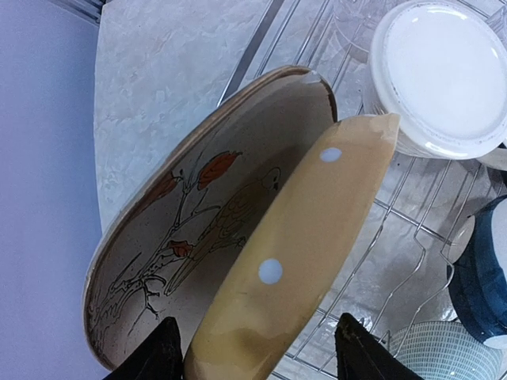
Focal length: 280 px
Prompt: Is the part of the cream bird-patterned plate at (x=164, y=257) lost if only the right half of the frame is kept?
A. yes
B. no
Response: A

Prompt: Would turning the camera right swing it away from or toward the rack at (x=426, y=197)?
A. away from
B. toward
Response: B

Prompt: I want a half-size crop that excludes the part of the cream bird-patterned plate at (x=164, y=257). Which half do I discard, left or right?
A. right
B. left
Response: B

